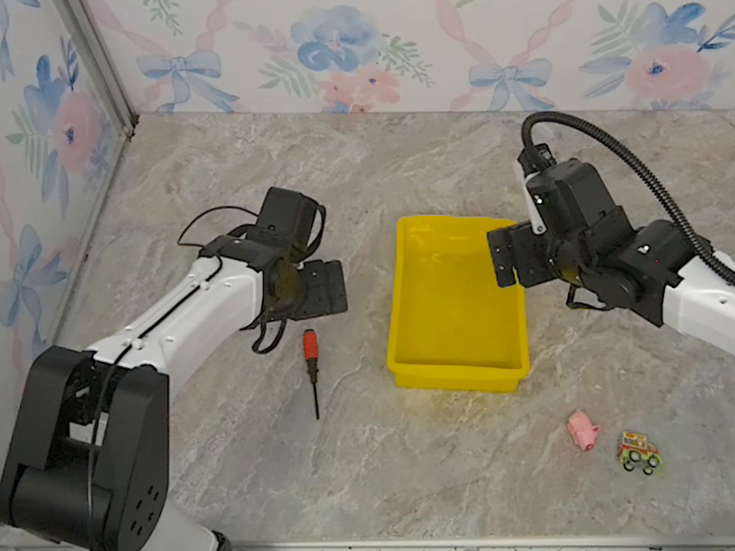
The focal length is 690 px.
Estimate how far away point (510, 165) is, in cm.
116.6
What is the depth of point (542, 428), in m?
0.887
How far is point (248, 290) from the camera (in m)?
0.618
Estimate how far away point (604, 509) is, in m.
0.822
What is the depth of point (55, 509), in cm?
45.1
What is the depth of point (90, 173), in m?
1.164
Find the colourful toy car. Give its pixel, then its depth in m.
(633, 450), 0.840 m
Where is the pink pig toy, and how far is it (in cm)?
(580, 426), 86.0 cm
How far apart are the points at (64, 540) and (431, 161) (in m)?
0.805
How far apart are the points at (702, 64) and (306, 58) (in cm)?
67.3
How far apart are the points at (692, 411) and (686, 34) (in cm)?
59.4
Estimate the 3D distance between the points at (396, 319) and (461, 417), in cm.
15.0
